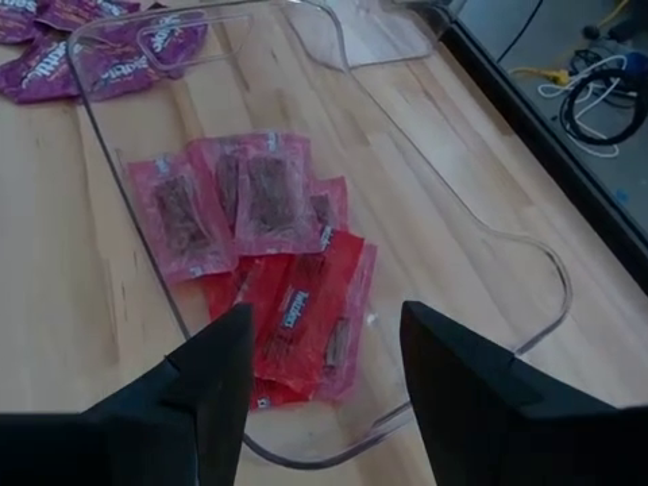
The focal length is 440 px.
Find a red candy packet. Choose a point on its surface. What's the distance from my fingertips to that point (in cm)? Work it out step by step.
Where the fingertips would meet: pixel (317, 321), depth ≈ 10.9 cm
Red candy packet: pixel (180, 211), depth ≈ 30.5 cm
Forward = object depth - fingertip depth = 30.5 - 10.9 = 19.6 cm
Right of the fingertips ≈ -7.6 cm
Down from the fingertips ≈ -4.3 cm
Distance = √(forward² + right² + down²) = √(19.6² + (-7.6)² + (-4.3)²) = 21.5 cm
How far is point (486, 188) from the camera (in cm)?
37.4
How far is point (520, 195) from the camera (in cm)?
37.6
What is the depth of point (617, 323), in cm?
32.0
